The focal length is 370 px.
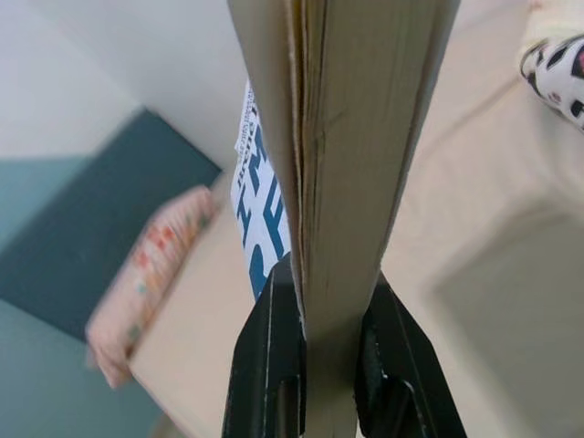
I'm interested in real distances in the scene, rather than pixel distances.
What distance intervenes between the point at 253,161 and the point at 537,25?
52.0 cm

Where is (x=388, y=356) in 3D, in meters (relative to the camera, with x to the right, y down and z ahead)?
(0.017, 0.025, 0.063)

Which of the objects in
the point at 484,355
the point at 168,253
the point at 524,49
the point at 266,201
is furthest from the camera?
the point at 168,253

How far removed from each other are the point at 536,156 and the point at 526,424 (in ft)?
0.960

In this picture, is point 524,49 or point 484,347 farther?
point 524,49

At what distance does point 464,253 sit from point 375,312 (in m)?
0.382

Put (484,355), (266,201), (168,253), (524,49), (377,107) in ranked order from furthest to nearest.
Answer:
(168,253) → (524,49) → (484,355) → (266,201) → (377,107)

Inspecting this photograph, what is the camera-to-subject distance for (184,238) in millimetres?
1249

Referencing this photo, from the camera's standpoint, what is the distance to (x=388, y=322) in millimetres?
68

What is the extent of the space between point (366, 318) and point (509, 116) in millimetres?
546

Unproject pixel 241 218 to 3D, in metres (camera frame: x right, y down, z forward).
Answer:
(-0.027, 0.003, 0.199)

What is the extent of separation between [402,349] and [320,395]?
2.5cm

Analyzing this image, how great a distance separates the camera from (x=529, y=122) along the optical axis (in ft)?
1.533

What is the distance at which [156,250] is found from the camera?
125.8cm

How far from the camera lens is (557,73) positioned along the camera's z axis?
36.4cm

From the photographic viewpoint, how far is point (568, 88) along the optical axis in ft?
1.133

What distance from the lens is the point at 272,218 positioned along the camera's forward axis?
0.150m

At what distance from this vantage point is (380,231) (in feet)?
0.197

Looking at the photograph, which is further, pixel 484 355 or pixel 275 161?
pixel 484 355

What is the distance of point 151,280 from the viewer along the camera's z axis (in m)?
1.193

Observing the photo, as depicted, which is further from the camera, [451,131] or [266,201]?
[451,131]

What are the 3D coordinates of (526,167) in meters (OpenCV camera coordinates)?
(0.272, -0.051, 0.421)

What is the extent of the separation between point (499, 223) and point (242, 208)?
32.2 cm
